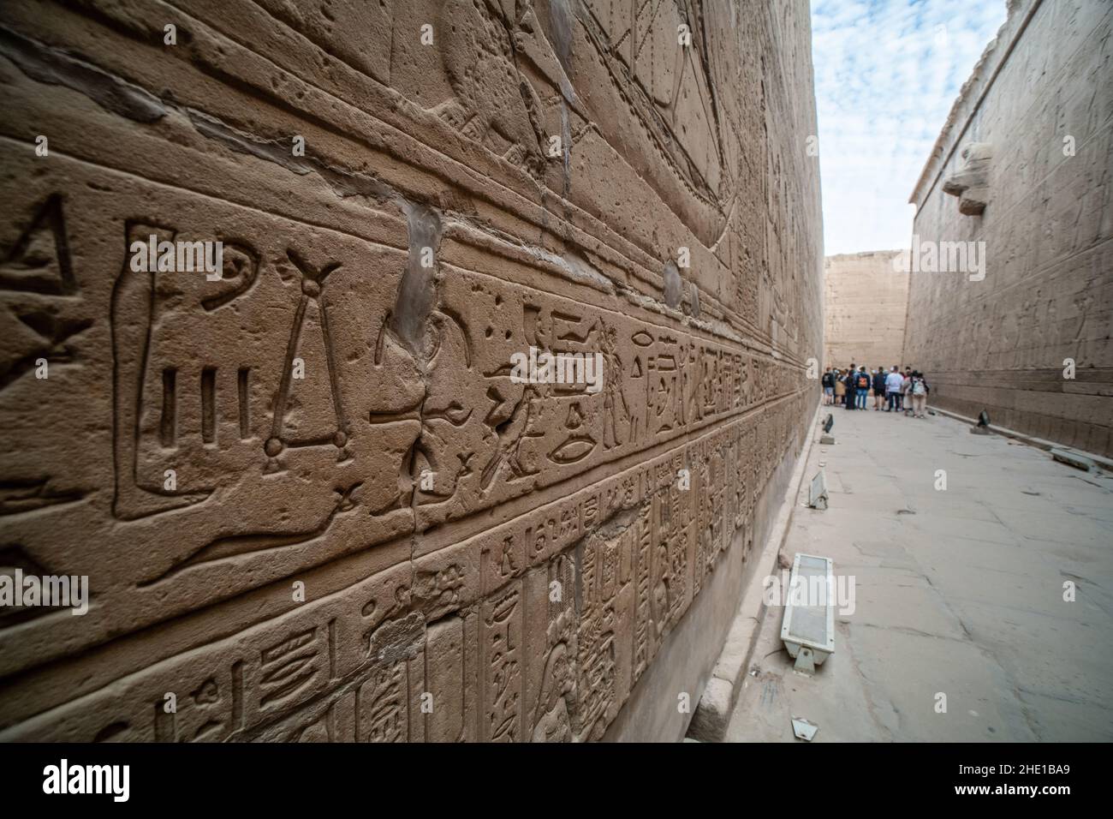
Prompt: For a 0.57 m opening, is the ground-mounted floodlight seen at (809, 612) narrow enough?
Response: yes

